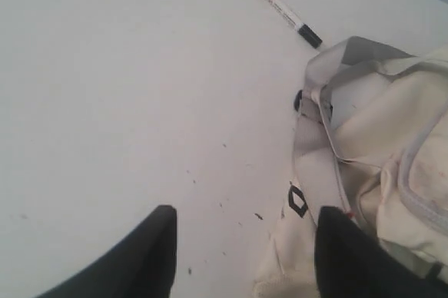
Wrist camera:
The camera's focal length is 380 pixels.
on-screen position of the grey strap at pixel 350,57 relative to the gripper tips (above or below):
above
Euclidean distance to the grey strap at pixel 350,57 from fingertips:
0.408m
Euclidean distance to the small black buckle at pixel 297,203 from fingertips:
0.211m
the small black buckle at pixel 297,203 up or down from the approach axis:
down
